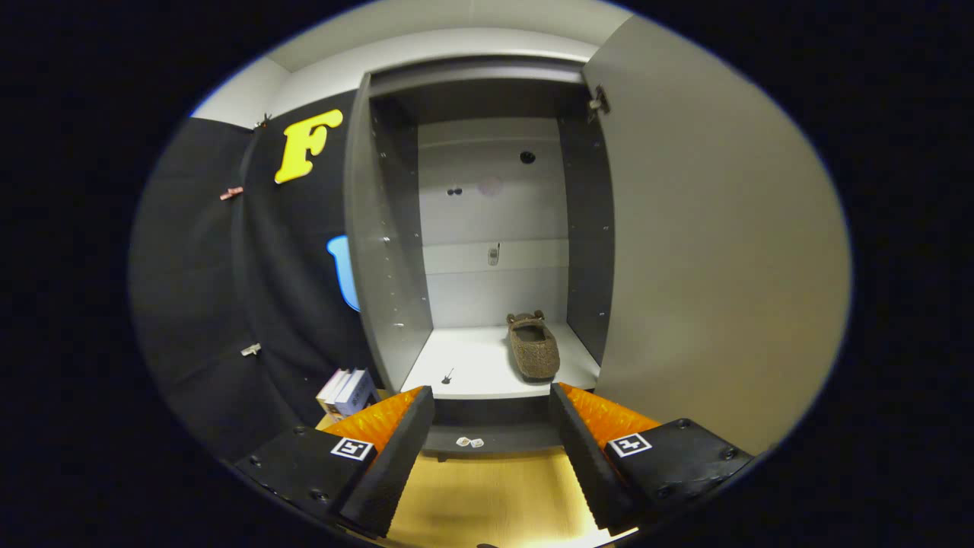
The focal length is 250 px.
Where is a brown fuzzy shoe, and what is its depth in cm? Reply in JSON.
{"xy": [529, 333], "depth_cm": 47.9}
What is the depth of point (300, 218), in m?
0.60
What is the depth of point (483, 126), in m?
0.50
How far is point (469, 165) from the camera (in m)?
0.53
